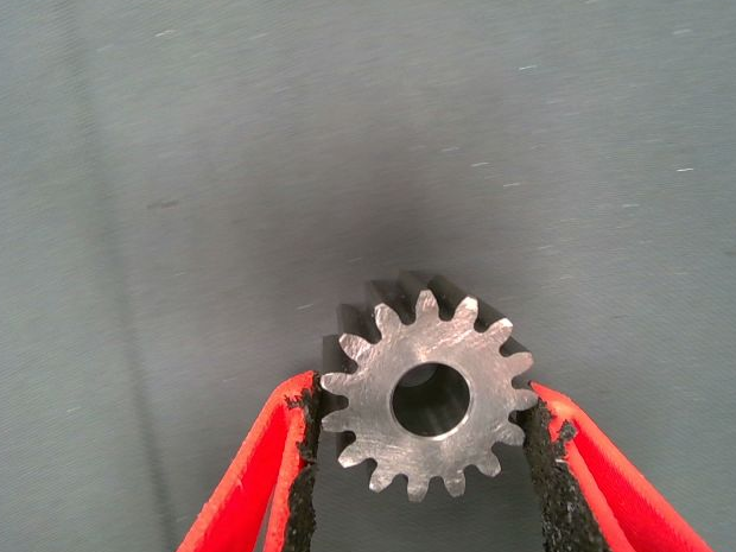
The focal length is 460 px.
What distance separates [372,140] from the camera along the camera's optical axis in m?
0.103

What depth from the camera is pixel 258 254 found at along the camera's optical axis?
0.105 m

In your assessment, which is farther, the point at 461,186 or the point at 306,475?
the point at 461,186

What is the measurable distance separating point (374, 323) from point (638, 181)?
7.6 cm

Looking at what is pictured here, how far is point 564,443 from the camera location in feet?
0.253

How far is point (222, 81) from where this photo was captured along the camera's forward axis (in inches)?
3.87

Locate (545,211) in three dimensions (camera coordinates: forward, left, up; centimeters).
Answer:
(10.9, -4.2, 1.5)

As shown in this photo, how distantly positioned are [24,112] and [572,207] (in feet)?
0.400

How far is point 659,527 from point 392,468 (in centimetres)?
4.2

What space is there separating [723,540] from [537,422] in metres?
0.095

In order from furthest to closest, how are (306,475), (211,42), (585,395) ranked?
(585,395)
(211,42)
(306,475)

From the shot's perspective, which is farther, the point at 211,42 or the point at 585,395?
the point at 585,395

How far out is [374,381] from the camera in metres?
0.081

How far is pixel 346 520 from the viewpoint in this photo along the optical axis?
117mm

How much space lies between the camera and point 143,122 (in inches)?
3.87

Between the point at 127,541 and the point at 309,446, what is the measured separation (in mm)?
68

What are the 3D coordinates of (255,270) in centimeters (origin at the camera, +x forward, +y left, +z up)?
(10.5, 2.5, 0.1)

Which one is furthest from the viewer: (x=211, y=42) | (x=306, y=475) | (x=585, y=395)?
(x=585, y=395)

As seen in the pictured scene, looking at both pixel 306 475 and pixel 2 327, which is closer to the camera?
pixel 306 475

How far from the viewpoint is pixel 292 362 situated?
109mm

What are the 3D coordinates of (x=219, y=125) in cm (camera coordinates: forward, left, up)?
(10.0, 3.2, 3.2)

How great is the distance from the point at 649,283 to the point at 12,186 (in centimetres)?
14.8

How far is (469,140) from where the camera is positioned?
105mm
